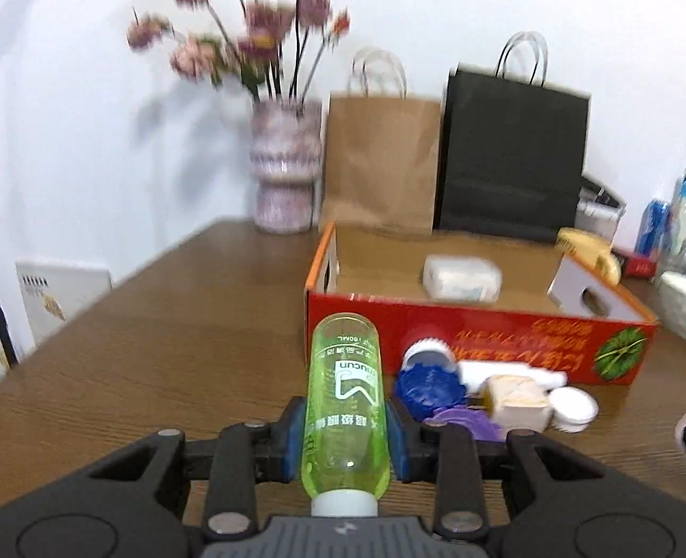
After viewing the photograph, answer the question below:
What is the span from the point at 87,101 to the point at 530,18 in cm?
100.4

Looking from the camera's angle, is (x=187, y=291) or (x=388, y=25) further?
(x=388, y=25)

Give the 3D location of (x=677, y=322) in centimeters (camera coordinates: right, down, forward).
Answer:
(48.1, 5.1, 41.9)

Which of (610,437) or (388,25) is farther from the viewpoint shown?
(388,25)

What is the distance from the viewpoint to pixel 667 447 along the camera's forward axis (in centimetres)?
22.7

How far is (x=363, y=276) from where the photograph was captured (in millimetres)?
519

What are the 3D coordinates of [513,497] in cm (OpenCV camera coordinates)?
(4.1, 5.2, 7.8)

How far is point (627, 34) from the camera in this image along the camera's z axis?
56.5 centimetres

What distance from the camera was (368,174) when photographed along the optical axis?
701 mm

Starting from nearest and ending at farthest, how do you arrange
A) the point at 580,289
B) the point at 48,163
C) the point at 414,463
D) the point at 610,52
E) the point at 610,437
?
the point at 414,463 < the point at 610,437 < the point at 580,289 < the point at 610,52 < the point at 48,163

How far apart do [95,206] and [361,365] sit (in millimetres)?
974

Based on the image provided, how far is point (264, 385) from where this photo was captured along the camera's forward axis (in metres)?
0.297

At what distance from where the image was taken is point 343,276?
0.517m

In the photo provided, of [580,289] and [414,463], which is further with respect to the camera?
[580,289]

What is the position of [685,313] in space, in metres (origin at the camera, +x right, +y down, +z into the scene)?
(0.480, 0.037, 0.403)

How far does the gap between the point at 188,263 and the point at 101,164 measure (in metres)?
0.533

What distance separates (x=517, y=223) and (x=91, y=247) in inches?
39.32

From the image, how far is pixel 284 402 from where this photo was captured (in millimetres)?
280

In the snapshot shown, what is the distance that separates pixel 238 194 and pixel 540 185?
0.594 meters

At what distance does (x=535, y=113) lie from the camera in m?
0.583

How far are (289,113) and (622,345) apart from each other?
1.910 feet

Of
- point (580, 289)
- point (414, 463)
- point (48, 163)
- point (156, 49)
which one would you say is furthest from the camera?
point (48, 163)

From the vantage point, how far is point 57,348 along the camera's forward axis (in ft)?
1.025
